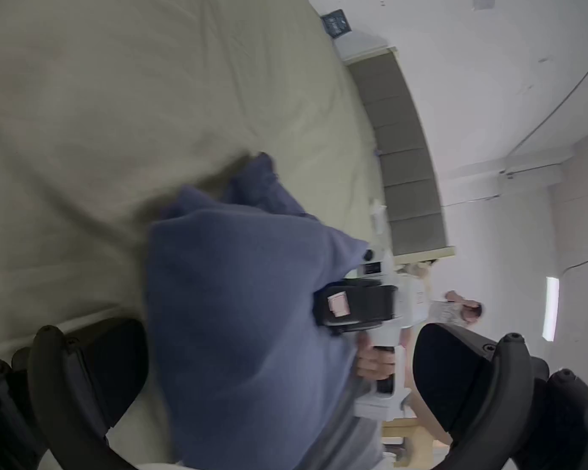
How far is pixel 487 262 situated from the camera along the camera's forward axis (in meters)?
2.952

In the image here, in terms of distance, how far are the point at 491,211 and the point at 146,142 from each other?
13.986ft

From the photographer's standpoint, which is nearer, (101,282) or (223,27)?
(101,282)

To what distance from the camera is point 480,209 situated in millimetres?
3022

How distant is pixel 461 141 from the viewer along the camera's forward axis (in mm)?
2518

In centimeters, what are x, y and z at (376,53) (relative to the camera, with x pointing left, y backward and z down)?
(-49.8, -108.1, -104.1)

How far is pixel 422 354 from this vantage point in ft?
0.266

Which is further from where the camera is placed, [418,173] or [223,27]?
[418,173]

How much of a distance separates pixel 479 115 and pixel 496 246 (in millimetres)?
2103

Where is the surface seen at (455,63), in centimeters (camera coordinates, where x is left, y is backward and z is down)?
(-119.1, -117.6, -119.4)

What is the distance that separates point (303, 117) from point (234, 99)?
0.150m

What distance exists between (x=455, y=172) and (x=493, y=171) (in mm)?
688

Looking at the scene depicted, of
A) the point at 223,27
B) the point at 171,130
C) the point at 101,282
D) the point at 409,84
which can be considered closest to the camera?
the point at 101,282

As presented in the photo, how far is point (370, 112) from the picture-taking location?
109.6cm

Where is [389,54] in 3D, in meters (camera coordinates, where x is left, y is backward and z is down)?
(-0.564, -1.047, -1.015)

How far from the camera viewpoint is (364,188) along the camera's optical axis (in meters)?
0.703

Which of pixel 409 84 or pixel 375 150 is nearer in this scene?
pixel 375 150

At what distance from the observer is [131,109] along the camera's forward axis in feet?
0.255

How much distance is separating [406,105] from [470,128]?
203.5cm

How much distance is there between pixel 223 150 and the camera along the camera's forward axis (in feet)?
0.441

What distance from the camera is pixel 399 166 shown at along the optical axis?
1045mm

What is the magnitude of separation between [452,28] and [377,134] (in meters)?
0.920

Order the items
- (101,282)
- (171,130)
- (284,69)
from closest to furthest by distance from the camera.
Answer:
(101,282)
(171,130)
(284,69)
